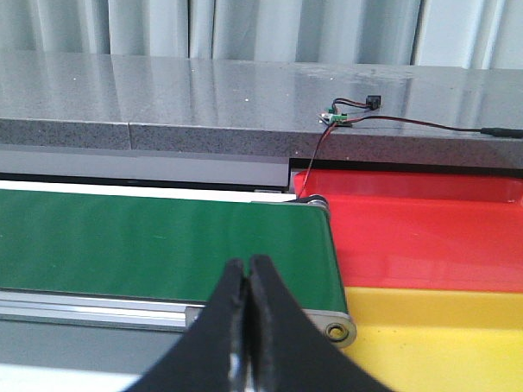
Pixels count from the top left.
Q1. Pushed sideways the long way to the frame's border, which border does the red tray at (408, 230) hit, right or left?
A1. left

Q2. Compared with the left side of the image, does the right side show less or more of the yellow tray at (424, 340)?
A2. more

Q3. If this photo were rotated 90 degrees counterclockwise, would the yellow tray at (424, 340) end up nearer the bottom or top?
A3. top

